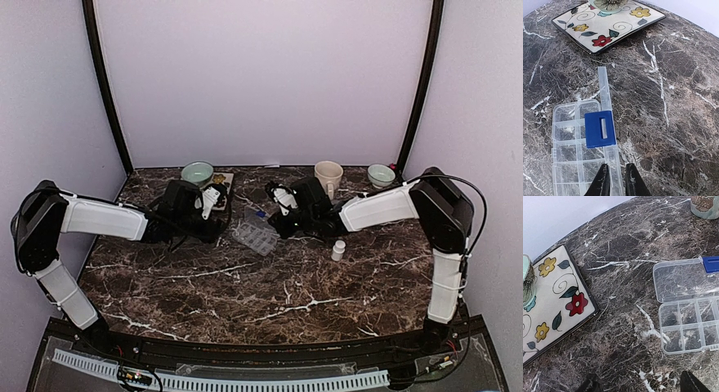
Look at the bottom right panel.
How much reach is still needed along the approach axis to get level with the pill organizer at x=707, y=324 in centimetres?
~9.4 centimeters.
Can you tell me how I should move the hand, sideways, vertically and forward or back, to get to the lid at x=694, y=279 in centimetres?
Right by 5.8 centimeters, up by 4.6 centimeters, forward by 8.8 centimeters.
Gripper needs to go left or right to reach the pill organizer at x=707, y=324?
Right.
